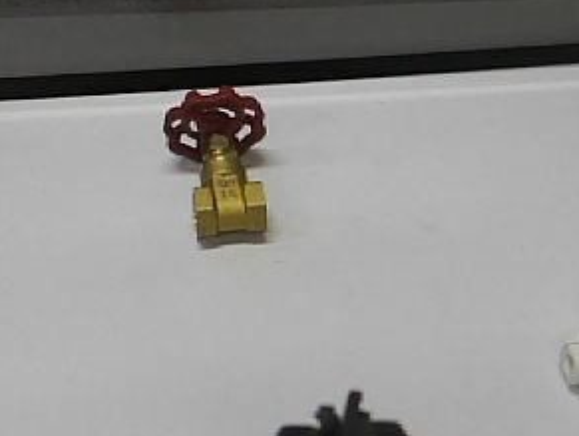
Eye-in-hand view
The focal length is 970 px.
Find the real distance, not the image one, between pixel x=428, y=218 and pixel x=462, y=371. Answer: They're about 10 cm apart.
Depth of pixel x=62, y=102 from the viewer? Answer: Maybe 56 cm.
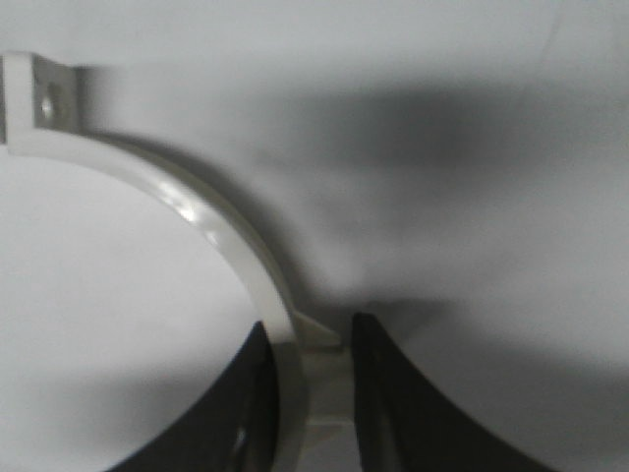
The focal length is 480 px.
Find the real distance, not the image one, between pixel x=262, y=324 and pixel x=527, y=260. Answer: They're about 7 cm apart.
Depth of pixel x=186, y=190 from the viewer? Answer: Maybe 10 cm.
